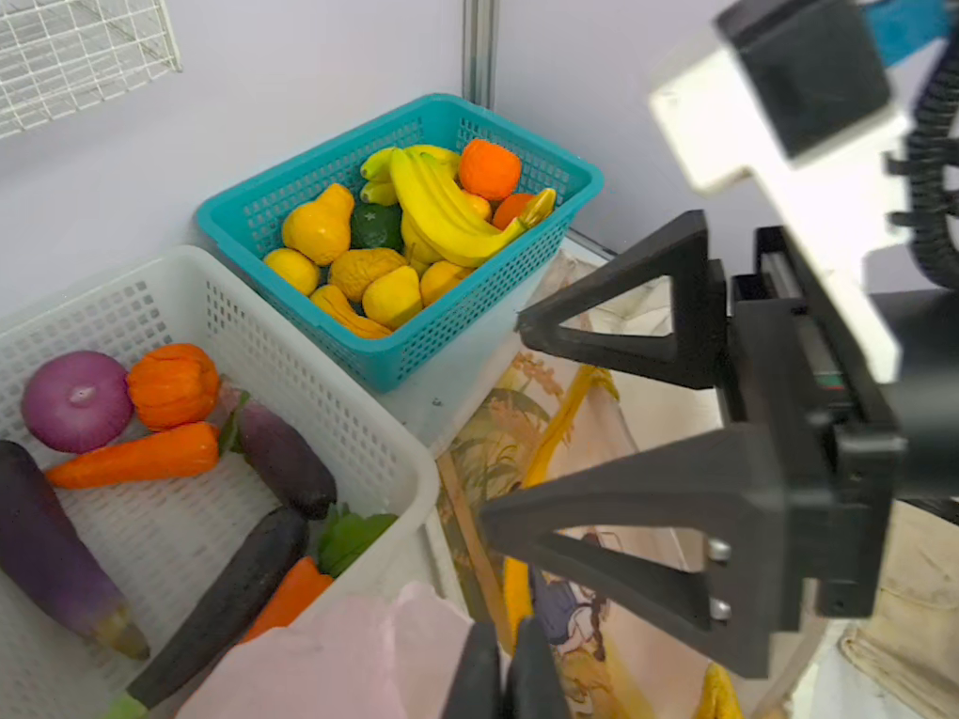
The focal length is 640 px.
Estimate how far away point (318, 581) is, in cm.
43.7
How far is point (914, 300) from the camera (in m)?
0.18
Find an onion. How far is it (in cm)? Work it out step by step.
Location: (72, 406)
Opposite edges: (67, 354), (84, 451)
Span in pixels = sqrt((84 - 67)**2 + (451 - 354)**2) = 98 px
Physical span ~ 7.1 cm
Depth = focal length * physical span / span in pixels = 640 * 7.1 / 98 = 46.4 cm
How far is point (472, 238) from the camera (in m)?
0.63
